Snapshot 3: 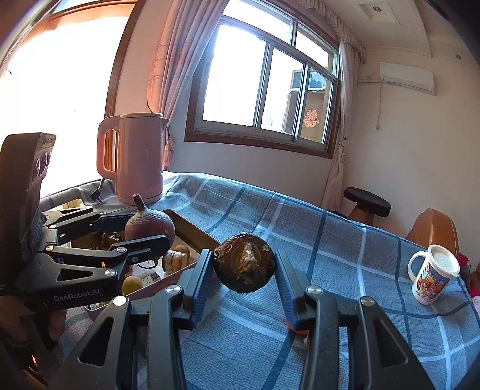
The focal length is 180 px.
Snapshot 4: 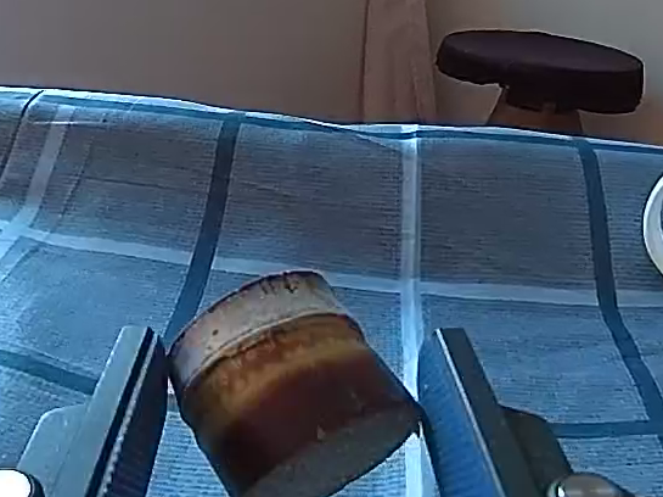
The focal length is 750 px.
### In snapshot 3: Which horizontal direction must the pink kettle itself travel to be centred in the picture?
right

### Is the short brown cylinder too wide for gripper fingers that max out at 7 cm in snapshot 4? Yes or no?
no

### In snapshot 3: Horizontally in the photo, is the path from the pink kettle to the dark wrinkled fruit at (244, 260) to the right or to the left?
right

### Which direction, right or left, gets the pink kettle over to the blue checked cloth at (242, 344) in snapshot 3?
right

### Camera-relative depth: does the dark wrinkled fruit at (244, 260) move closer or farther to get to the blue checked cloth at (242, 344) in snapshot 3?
farther

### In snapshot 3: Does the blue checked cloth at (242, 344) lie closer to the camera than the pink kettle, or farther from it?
closer

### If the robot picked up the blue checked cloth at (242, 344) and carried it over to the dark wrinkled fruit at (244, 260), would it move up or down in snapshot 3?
up

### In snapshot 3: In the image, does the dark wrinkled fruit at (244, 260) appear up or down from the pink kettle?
down

